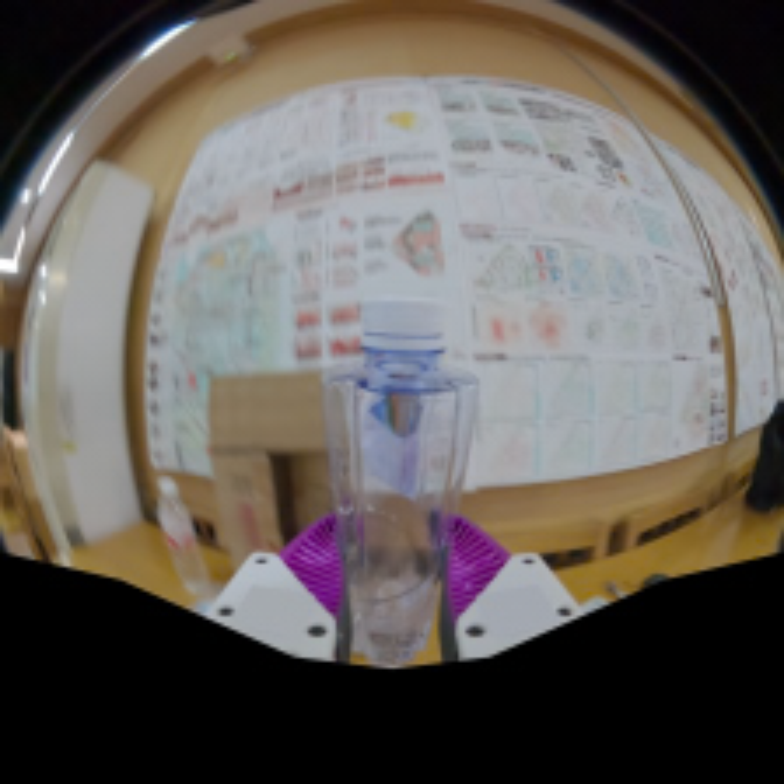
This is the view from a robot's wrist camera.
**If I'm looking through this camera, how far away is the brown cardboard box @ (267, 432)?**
39.2 centimeters

